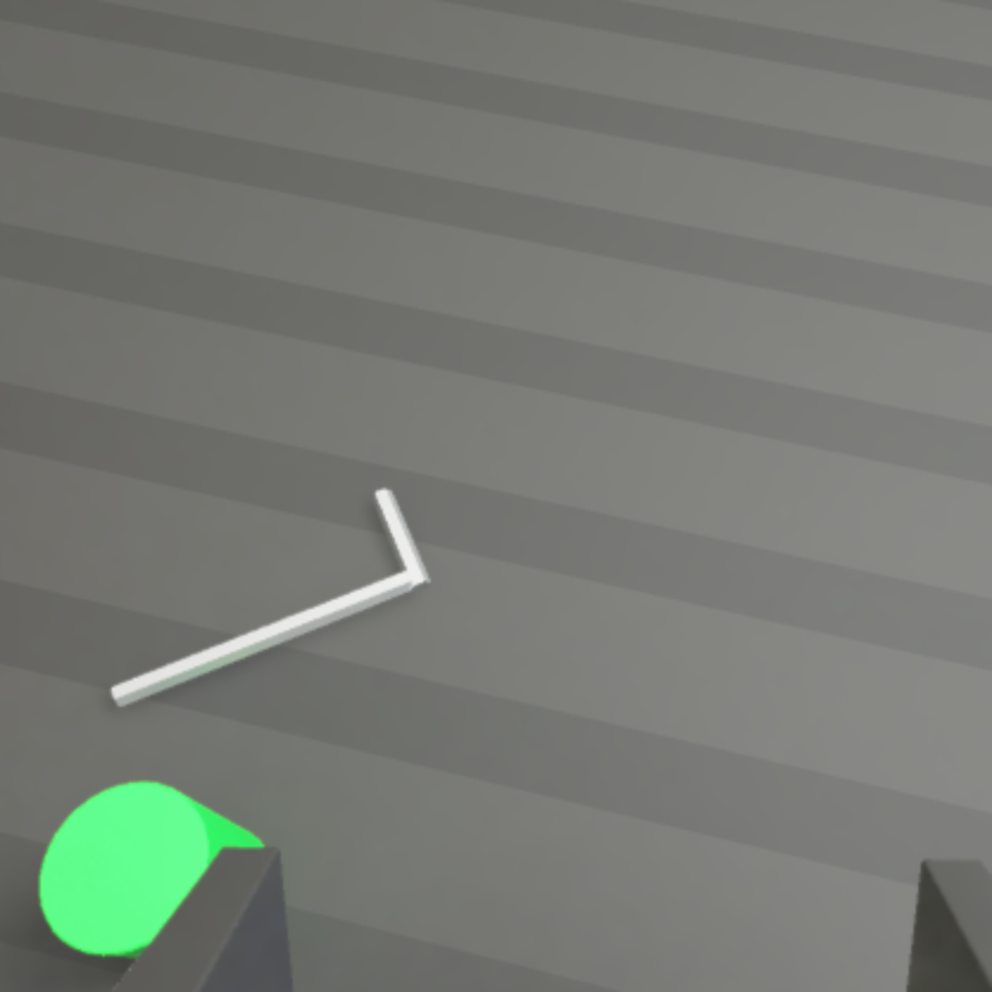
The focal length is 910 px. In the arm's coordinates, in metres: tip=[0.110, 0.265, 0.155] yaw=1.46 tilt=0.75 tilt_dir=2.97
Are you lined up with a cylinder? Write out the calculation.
Cylinder: pixel (129, 864)
Where the gripper would land if lowered straight down: (570, 963)
Error right in the picture ≈ -0.072 m
Error up in the picture ≈ 0.011 m
Picture right, in the arm's axes = (cos(yaw), sin(yaw)) = (cos(1.46), sin(1.46)) = (0.111, 0.994)
Picture up, in the arm's axes = (-sin(yaw), cos(yaw)) = (-0.994, 0.111)
Move = error right × picture right + error up × picture up = -0.072 × (0.111, 0.994) + 0.011 × (-0.994, 0.111) = (-0.019, -0.070) m
Target = tip + move = (0.110, 0.265) + (-0.019, -0.070) = (0.091, 0.195) m
Distance to move = √((-0.019)² + (-0.070)²) = 0.073 m
Lined up (within 0.02 m)? 0.073 ≥ 0.02, so no
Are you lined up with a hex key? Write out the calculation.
Hex key: pixel (298, 622)
Where the gripper would land if lowered straight down: (570, 963)
Error right in the picture ≈ -0.063 m
Error up in the picture ≈ 0.067 m
Picture right, in the arm's axes = (cos(yaw), sin(yaw)) = (cos(1.46), sin(1.46)) = (0.111, 0.994)
Picture up, in the arm's axes = (-sin(yaw), cos(yaw)) = (-0.994, 0.111)
Move = error right × picture right + error up × picture up = -0.063 × (0.111, 0.994) + 0.067 × (-0.994, 0.111) = (-0.074, -0.055) m
Target = tip + move = (0.110, 0.265) + (-0.074, -0.055) = (0.036, 0.210) m
Distance to move = √((-0.074)² + (-0.055)²) = 0.092 m
Lined up (within 0.02 m)? 0.092 ≥ 0.02, so no
